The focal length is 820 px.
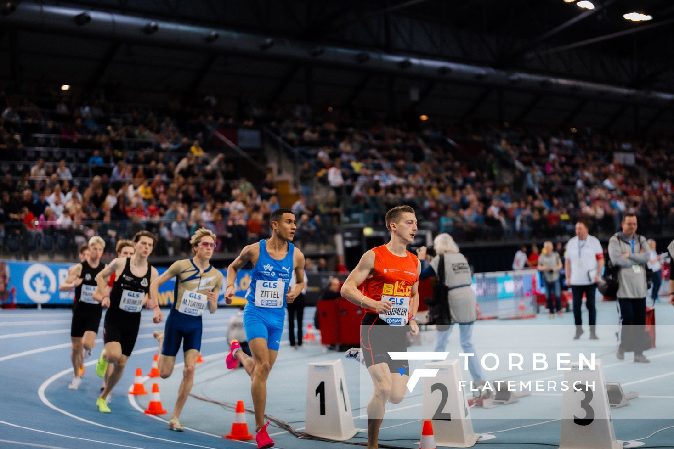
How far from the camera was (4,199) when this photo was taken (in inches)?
812

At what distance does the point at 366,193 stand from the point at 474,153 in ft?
35.9

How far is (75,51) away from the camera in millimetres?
30253

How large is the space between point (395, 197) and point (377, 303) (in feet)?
70.6

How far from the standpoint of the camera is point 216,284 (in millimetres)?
8859

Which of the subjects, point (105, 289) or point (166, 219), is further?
point (166, 219)

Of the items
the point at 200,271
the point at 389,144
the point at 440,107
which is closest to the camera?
the point at 200,271

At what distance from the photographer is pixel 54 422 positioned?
26.3 feet

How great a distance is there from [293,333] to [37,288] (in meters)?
7.09

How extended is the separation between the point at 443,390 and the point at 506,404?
2.15 m

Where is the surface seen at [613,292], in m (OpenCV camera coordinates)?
(3.91, 0.96, 11.43)

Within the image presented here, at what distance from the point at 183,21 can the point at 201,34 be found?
209cm

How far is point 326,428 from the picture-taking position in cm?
746

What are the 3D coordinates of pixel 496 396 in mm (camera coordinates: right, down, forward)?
(1718, 1858, 8711)

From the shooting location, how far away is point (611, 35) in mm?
35848

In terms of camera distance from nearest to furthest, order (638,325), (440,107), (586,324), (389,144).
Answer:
(638,325), (586,324), (389,144), (440,107)

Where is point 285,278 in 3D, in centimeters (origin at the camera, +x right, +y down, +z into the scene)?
(-48, 50, 752)

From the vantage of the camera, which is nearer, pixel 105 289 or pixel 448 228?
pixel 105 289

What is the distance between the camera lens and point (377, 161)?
32380 millimetres

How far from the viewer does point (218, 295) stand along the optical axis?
29.2ft

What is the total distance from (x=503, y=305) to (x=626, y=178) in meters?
23.3

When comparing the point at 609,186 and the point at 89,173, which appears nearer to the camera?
the point at 89,173

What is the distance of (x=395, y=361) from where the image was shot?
6255mm
